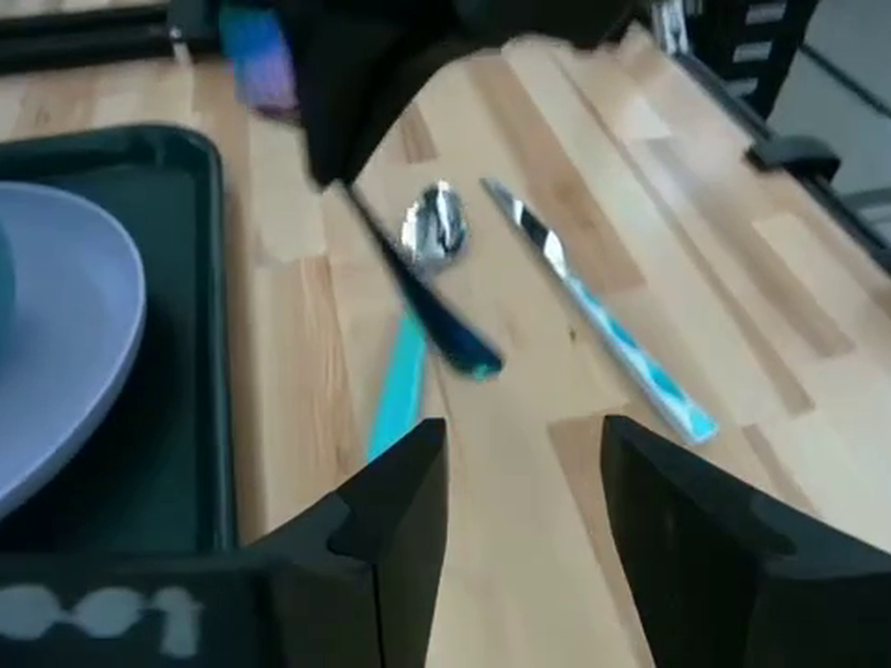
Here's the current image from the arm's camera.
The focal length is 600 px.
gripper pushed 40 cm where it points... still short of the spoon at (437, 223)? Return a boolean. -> False
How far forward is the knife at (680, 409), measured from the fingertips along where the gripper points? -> 16.0 cm
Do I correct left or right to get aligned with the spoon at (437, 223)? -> Left
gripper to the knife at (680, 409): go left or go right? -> Right
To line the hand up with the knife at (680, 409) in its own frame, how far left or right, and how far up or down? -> Right 8.6 cm, down 7.2 cm
